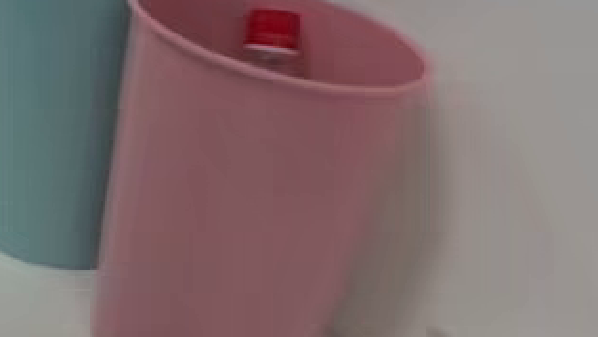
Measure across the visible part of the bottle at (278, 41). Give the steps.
Physical span ~ 3.4 cm
Endpoints: (247, 36), (300, 45)
Span in the image = sqrt((300 - 247)**2 + (45 - 36)**2) = 54 px
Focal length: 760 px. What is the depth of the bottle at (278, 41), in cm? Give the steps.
Depth = focal length * physical span / span in the image = 760 * 3.4 / 54 = 47.9 cm
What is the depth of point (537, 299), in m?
0.44
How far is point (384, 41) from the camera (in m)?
0.44
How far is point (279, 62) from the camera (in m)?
0.45
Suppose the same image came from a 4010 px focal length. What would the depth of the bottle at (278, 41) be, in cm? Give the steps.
Depth = focal length * physical span / span in the image = 4010 * 3.4 / 54 = 252.5 cm
